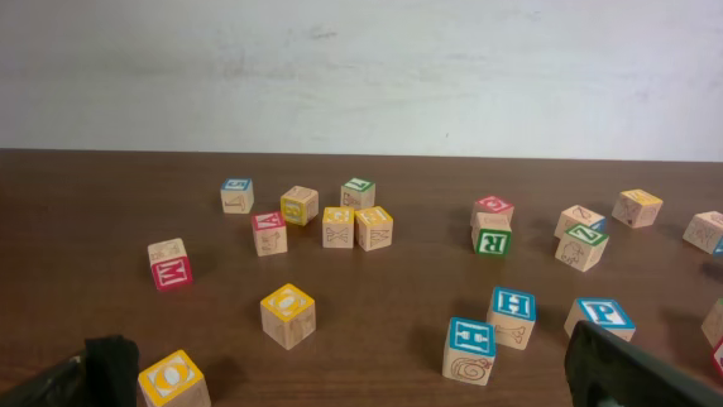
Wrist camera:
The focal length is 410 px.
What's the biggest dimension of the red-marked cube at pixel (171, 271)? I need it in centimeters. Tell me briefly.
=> It measures roughly 4.1 cm.
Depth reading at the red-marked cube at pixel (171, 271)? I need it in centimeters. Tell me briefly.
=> It's about 35.9 cm away.
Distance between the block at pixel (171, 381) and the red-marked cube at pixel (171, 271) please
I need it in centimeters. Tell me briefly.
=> They're about 13.0 cm apart.
